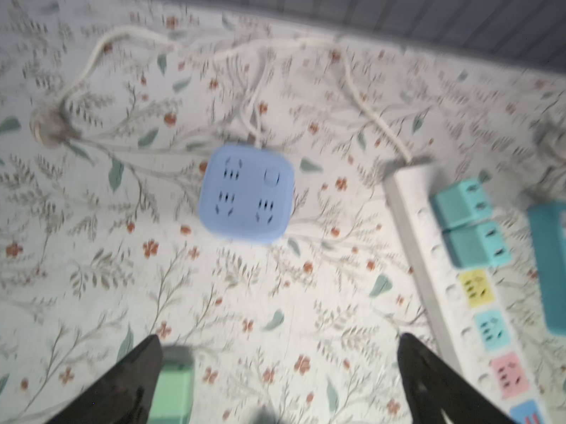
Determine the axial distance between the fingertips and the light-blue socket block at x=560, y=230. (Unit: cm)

19.5

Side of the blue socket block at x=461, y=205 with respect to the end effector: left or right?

right

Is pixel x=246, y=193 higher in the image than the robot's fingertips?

yes

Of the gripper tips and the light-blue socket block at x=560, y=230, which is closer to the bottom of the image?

the gripper tips

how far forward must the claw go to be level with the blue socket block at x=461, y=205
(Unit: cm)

15.9

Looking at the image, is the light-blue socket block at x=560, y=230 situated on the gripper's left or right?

right

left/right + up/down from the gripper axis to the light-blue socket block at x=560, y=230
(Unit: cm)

36.1 to the right, 6.8 down

